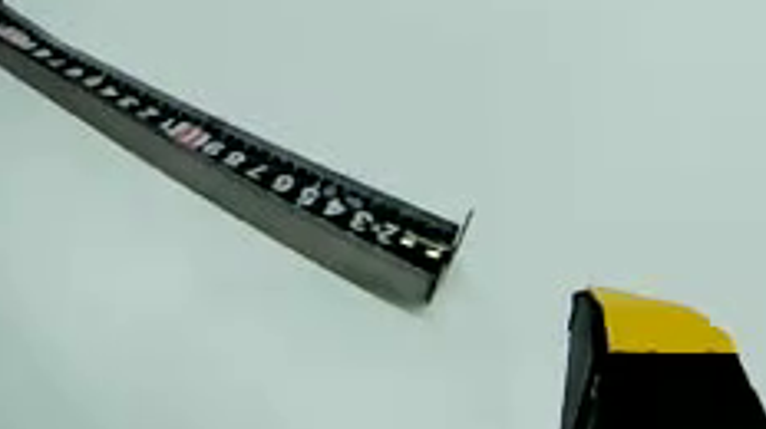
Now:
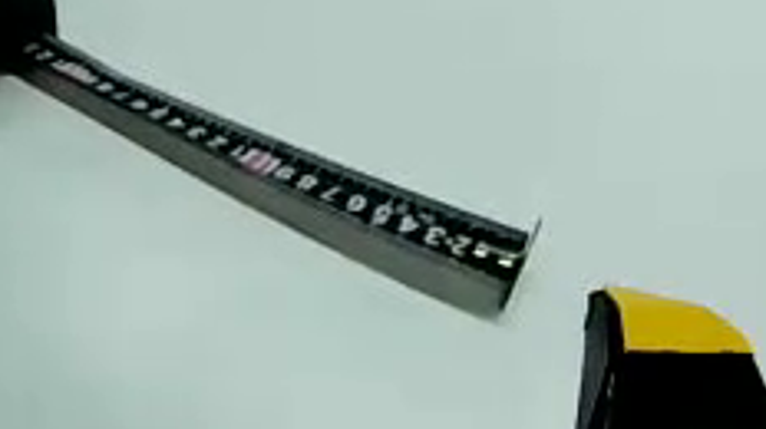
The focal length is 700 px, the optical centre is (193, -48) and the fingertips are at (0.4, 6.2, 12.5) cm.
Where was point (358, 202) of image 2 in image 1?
[285, 182]
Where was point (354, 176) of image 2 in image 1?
[282, 155]
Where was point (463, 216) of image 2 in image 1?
[392, 202]
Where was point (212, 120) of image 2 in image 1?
[145, 90]
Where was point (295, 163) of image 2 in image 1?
[224, 138]
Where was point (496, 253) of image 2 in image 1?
[424, 243]
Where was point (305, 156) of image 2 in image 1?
[234, 132]
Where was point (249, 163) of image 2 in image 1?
[178, 136]
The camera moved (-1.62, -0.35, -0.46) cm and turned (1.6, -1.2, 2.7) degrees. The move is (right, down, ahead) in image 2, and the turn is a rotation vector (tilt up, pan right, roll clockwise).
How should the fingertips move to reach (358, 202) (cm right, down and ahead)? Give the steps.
Match in image 1: (285, 182)
Lens distortion: too large to triangulate
Depth by eye ~ 22.3 cm
Right of the camera ~ 5.6 cm
Down from the camera ~ 8.5 cm
From the fingertips = (right, down, depth) - fingertips = (5.6, 8.5, 22.3) - (0.4, 6.2, 12.5) = (5.2, 2.3, 9.8) cm
Between the fingers? no
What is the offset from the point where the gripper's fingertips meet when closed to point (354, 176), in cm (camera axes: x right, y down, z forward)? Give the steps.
Match in image 1: (282, 155)
Lens distortion: too large to triangulate
Depth by eye ~ 23.3 cm
Right of the camera ~ 5.7 cm
Down from the camera ~ 7.9 cm
From the fingertips = (right, down, depth) - fingertips = (5.7, 7.9, 23.3) - (0.4, 6.2, 12.5) = (5.3, 1.7, 10.8) cm
Between the fingers? no
